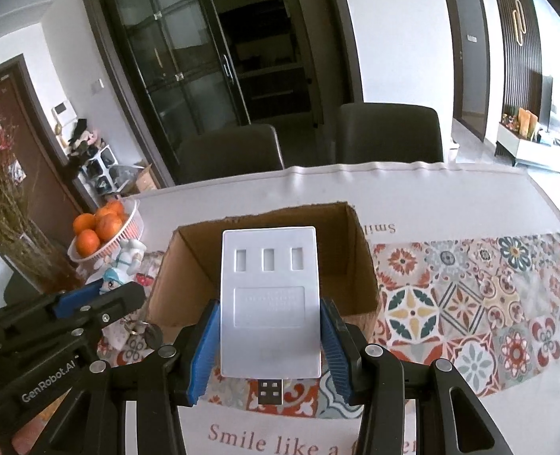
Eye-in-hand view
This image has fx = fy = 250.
Which is the more faraway one, the spot near <269, 298> or point <335, 92>? Point <335, 92>.
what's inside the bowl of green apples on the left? they're not green apples, they're orange fruit
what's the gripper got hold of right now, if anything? a white rectangular device
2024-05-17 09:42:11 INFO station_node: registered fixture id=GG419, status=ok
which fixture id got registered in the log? GG419
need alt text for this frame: A black robot gripper holds a white rectangular device over a table with a cardboard box and a floral patterned runner.
In three-dimensional space, how far apart are point <197, 115> and the spot near <269, 298>? About 171.2 cm.
